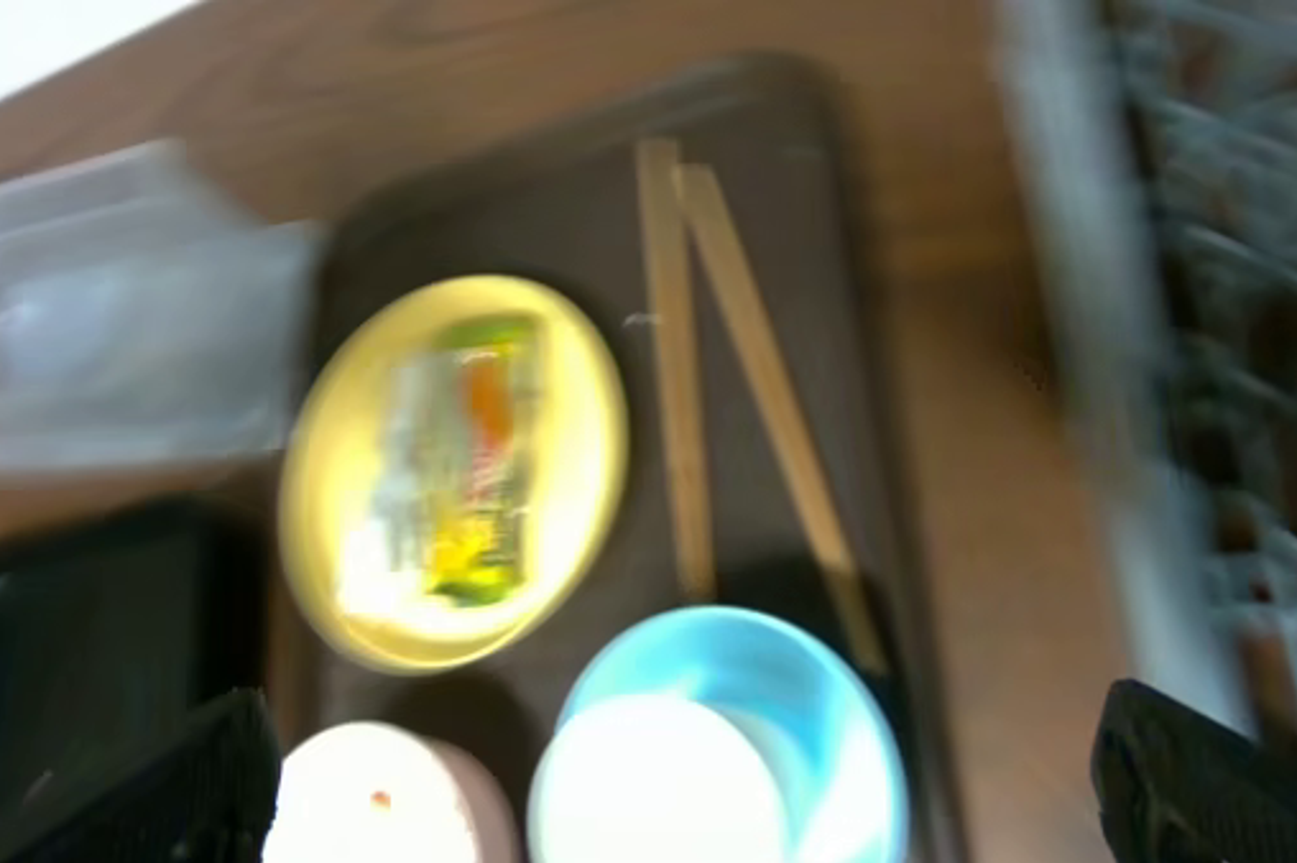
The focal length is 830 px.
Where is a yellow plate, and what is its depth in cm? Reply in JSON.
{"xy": [412, 637], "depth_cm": 38.3}
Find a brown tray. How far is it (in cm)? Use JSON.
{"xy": [519, 213], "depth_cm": 42.5}
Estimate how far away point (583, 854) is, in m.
0.247
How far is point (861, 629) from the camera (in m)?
0.308
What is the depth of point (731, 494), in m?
0.343
